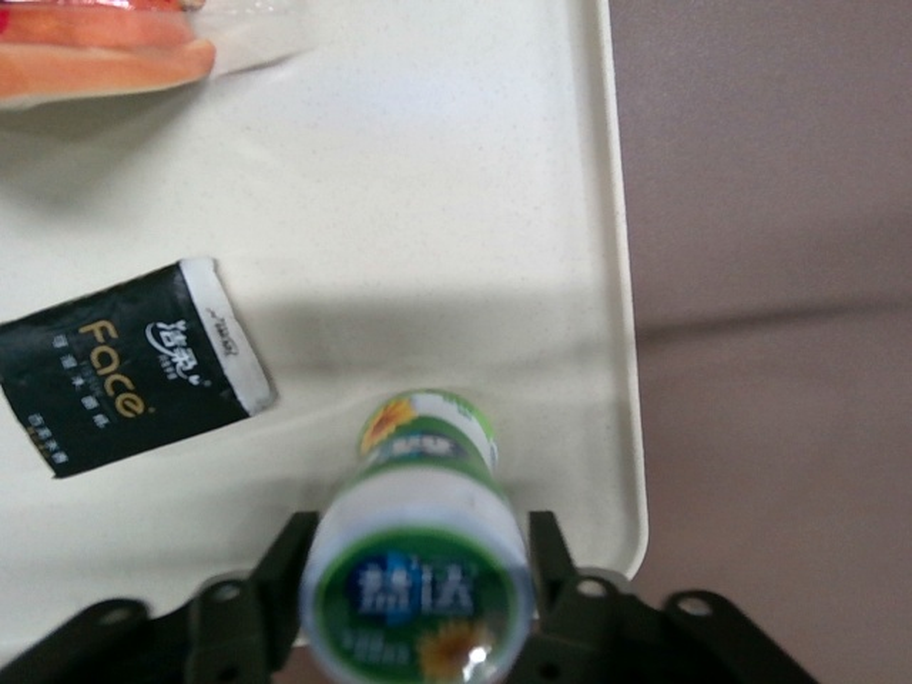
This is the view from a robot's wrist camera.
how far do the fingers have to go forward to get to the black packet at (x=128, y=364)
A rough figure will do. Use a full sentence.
For the fingertips to be even with the black packet at (x=128, y=364), the arm must advance 2 centimeters.
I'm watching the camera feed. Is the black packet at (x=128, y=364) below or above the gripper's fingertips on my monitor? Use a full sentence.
In the shot, the black packet at (x=128, y=364) is above the gripper's fingertips.
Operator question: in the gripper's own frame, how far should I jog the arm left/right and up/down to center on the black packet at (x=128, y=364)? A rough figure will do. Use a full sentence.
To center the black packet at (x=128, y=364) on the tool axis, the gripper moves 9 centimeters to the left and 4 centimeters up.
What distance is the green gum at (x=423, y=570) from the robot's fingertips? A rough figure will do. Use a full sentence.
The green gum at (x=423, y=570) sits 4 centimeters from the gripper's fingertips.
